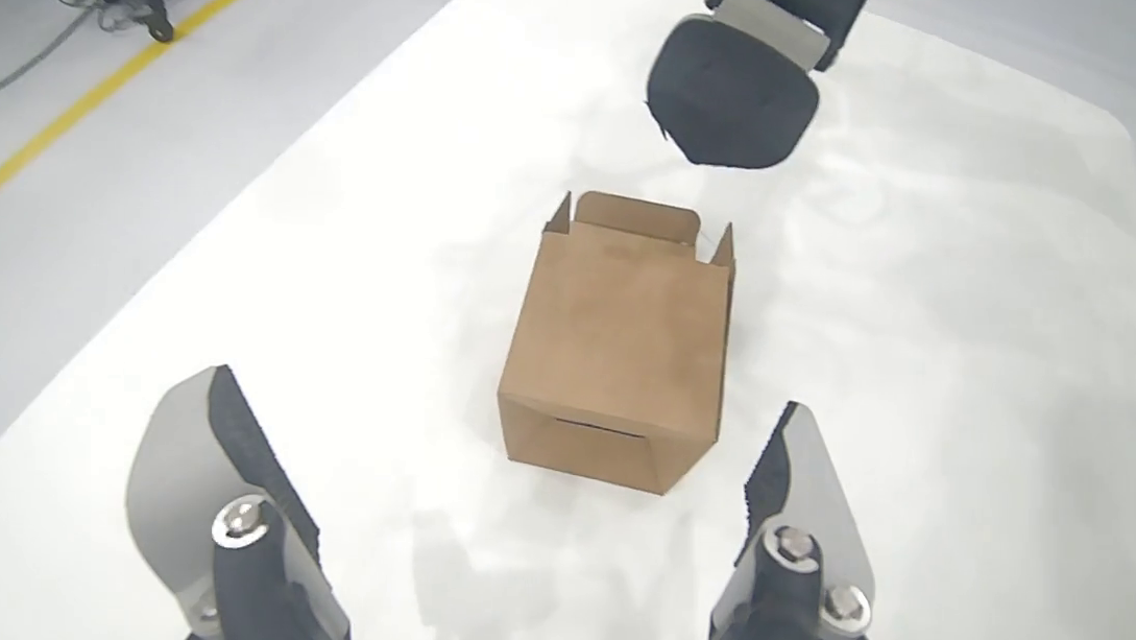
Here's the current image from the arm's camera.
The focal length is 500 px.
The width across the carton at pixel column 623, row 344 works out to 8.1 cm.
